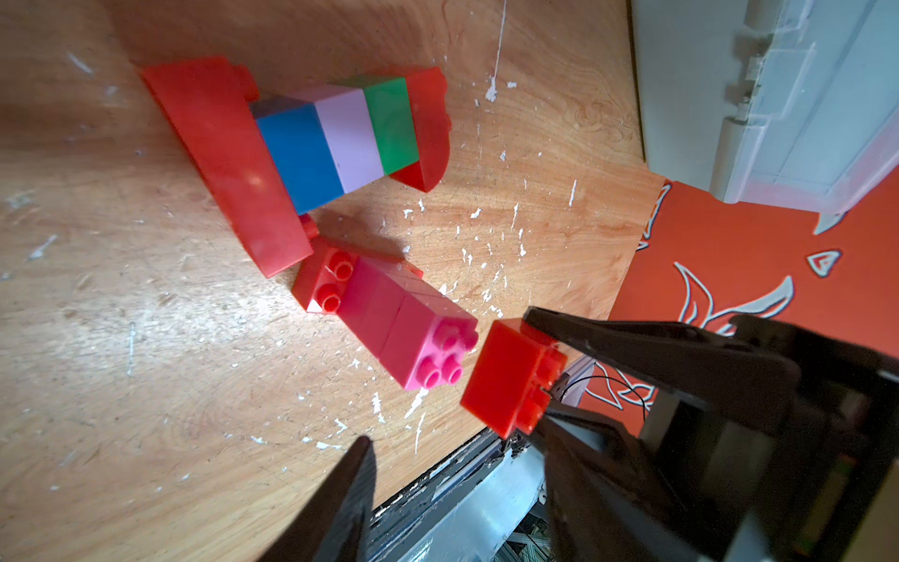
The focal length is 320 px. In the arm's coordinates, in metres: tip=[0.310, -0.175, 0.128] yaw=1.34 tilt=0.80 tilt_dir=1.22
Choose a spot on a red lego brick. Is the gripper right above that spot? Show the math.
Red lego brick: at (519, 366)
Spot straight below the gripper: (320, 312)
Gap right in the image ≈ 0.033 m
Gap up in the image ≈ 0.009 m (measured parallel to the ground, though from here the point appears below the landing spot)
Image right, in the arm's axes = (cos(yaw), sin(yaw)) = (cos(1.34), sin(1.34)) = (0.229, 0.973)
Image up, in the arm's axes = (-sin(yaw), cos(yaw)) = (-0.973, 0.229)
Move = gap right × image right + gap up × image up = 0.033 × (0.229, 0.973) + 0.009 × (-0.973, 0.229) = (-0.001, 0.034) m
Target = tip + move = (0.310, -0.175) + (-0.001, 0.034) = (0.309, -0.141) m
Length of the move = √((-0.001)² + 0.034²) = 0.034 m
Lined up (within 0.02 m)? 0.034 ≥ 0.02, so no
